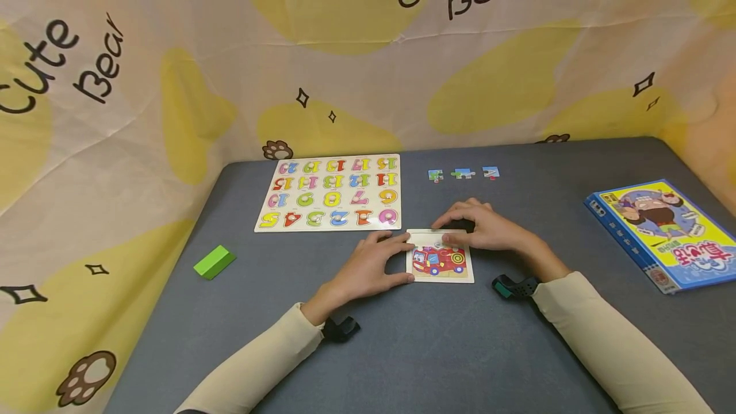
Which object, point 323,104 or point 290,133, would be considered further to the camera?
point 290,133

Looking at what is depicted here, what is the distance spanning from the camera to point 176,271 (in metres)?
0.528

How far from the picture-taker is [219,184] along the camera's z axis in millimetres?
659

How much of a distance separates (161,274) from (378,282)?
42.5cm

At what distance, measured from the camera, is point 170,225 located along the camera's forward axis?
50.5 cm

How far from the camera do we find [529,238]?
394mm

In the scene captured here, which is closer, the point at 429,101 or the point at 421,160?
the point at 429,101

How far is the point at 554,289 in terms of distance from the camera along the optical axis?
35.9 cm

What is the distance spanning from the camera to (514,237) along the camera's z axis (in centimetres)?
39.9

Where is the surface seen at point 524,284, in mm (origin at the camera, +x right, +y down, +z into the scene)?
(223, 126, 398)

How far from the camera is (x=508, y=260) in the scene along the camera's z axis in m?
0.455

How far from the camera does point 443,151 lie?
636mm

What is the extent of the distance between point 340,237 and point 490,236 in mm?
267

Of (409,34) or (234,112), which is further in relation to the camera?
(234,112)

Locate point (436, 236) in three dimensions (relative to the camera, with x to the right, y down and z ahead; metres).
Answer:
(0.120, 0.062, 0.502)

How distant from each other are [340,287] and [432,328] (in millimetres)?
159

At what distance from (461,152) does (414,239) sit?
0.273 meters

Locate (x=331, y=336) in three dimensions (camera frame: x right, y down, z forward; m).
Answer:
(-0.062, 0.220, 0.412)

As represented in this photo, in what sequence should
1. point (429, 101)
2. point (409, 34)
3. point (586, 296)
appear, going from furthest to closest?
point (429, 101) > point (409, 34) > point (586, 296)

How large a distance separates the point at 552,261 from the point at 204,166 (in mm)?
661

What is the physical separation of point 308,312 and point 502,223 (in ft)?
1.038

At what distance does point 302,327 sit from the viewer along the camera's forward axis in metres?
0.356

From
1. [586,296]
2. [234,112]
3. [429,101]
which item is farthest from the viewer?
[234,112]
